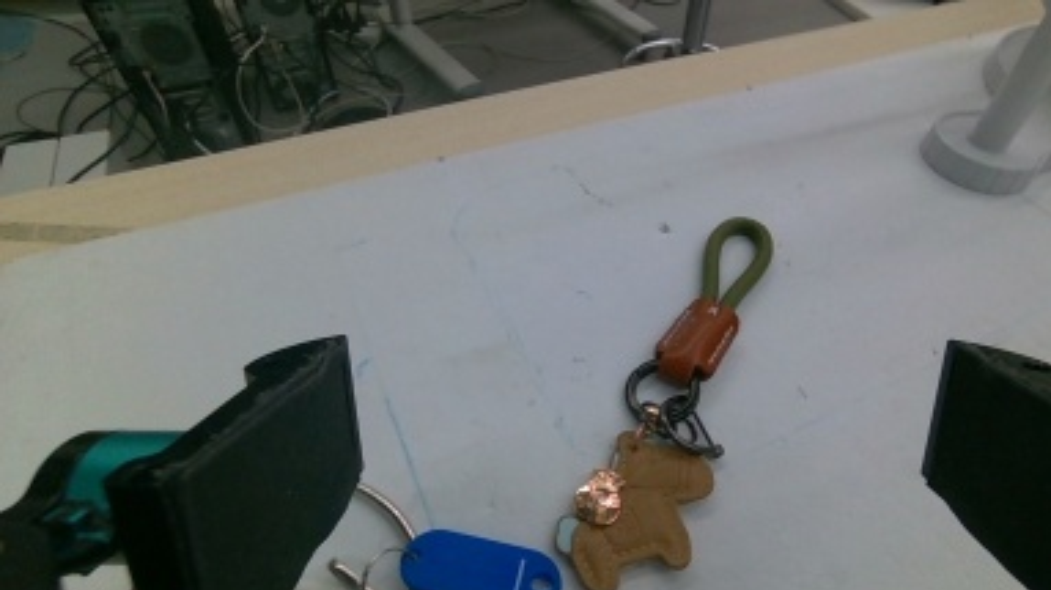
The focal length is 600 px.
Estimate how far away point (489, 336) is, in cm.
23.9
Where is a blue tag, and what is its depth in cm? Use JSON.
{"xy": [473, 572], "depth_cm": 17.3}
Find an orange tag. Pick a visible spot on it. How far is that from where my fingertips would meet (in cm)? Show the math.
Where the fingertips would meet: at (632, 368), depth ≈ 11.4 cm
Orange tag: at (692, 347), depth ≈ 22.3 cm
Forward = object depth - fingertip depth = 22.3 - 11.4 = 10.9 cm
Right of the fingertips ≈ 3.2 cm
Down from the fingertips ≈ -0.1 cm
Distance = √(forward² + right² + down²) = √(10.9² + 3.2² + (-0.1)²) = 11.4 cm
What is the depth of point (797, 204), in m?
0.301
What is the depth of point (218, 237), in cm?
26.6
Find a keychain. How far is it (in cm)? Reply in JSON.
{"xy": [624, 528], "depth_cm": 18.7}
